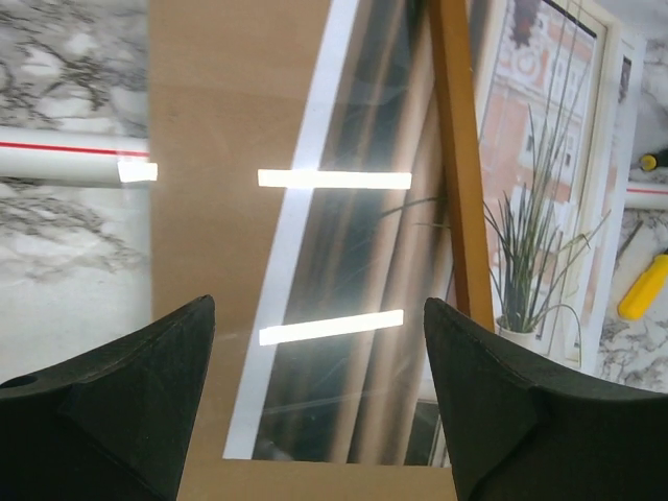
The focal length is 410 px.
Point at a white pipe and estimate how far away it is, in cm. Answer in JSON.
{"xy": [52, 156], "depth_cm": 20.4}
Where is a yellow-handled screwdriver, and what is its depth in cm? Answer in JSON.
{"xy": [648, 286], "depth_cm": 38.7}
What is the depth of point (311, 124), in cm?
24.9
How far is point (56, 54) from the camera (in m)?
0.229
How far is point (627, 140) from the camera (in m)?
0.364
